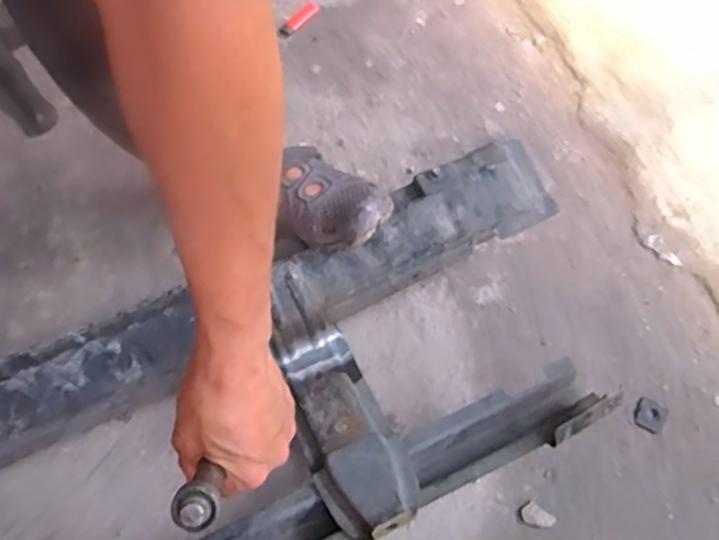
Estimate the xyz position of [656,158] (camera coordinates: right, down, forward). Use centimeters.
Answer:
(41.4, -15.6, 82.7)

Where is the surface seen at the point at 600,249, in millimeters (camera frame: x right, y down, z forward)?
(320, -27, 786)

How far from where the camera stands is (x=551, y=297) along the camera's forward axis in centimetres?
75.5

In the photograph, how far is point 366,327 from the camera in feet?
2.399

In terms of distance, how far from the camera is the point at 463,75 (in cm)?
92.2

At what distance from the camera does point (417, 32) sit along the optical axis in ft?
3.141

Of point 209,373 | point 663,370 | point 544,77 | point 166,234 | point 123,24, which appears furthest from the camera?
point 544,77

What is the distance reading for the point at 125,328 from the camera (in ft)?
2.196

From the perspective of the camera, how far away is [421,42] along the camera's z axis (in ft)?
3.127

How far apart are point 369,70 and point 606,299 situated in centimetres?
49.0

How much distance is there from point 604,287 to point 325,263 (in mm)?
362

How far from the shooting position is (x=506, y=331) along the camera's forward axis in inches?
28.76

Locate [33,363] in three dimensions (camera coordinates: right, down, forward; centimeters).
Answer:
(-35.6, 10.2, 64.7)

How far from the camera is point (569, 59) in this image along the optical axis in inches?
36.15

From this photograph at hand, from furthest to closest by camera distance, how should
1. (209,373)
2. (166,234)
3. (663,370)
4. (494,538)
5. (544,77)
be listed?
1. (544,77)
2. (166,234)
3. (663,370)
4. (494,538)
5. (209,373)

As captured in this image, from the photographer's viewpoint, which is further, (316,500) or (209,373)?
(316,500)

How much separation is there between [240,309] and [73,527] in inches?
17.52

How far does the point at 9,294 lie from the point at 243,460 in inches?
20.79

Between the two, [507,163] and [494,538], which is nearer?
[494,538]

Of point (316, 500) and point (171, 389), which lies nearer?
point (316, 500)

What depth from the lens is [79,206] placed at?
808 mm

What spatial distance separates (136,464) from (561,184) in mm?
654

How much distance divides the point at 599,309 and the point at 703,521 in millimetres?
256
